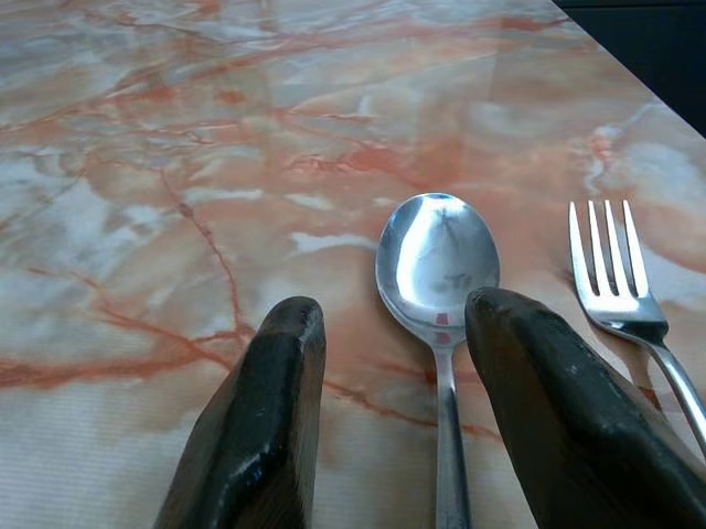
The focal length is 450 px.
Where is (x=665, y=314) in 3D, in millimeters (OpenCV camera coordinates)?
(97, 18, 137)

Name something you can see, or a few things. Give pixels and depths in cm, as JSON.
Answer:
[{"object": "fork", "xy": [619, 289], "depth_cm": 14.4}]

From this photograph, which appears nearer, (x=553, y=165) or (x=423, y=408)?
(x=423, y=408)

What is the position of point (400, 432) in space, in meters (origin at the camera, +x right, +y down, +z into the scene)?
(0.013, 0.045, 0.115)

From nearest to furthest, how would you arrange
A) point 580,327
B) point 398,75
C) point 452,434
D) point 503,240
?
point 452,434, point 580,327, point 503,240, point 398,75

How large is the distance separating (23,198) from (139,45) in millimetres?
254

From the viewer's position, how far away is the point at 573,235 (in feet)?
0.537

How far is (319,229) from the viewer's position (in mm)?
181

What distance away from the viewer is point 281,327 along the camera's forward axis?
8.5 cm

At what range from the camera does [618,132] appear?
228mm

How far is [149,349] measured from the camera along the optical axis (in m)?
0.140

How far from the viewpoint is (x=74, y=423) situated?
4.83 inches

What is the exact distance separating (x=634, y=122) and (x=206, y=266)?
0.745 feet

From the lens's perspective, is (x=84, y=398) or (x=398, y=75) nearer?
(x=84, y=398)

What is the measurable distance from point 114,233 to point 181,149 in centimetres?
7.3

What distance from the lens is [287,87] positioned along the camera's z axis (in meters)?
0.303

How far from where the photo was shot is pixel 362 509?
4.00 inches

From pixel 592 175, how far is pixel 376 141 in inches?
4.12
